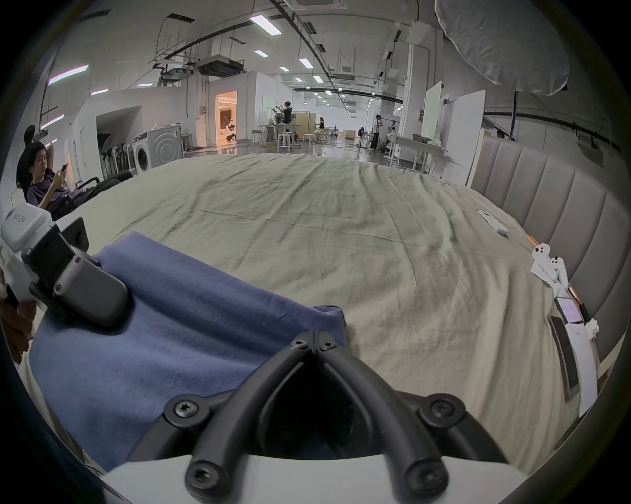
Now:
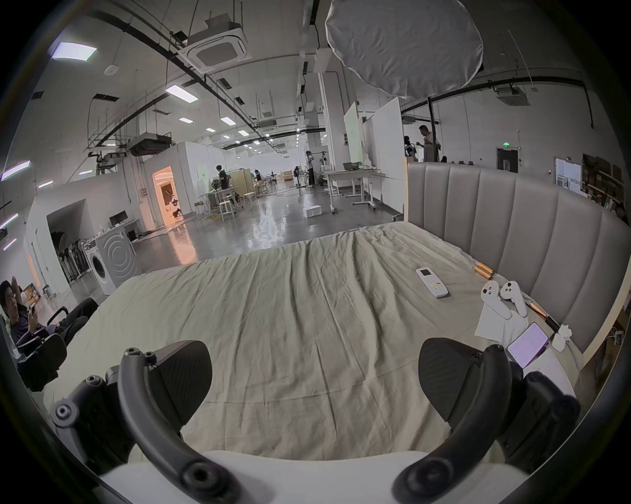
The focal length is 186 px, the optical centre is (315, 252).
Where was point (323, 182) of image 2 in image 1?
[384, 150]
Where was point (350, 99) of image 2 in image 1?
[436, 78]
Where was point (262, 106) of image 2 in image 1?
[343, 60]
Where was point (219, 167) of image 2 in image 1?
[287, 103]
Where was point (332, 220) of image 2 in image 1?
hidden
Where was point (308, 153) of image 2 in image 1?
[378, 117]
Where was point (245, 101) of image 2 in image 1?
[326, 50]
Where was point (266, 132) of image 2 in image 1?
[340, 85]
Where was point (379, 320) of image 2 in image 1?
[450, 218]
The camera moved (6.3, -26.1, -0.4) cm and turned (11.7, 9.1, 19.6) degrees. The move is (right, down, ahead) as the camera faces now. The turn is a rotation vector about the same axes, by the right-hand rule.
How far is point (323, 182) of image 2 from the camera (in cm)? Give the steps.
Same point in image 1: (384, 150)
Lens distortion: too large to triangulate
Depth ≈ 691.2 cm
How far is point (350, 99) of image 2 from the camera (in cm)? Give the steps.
Same point in image 1: (436, 78)
Lens distortion: too large to triangulate
Depth ≈ 452.8 cm
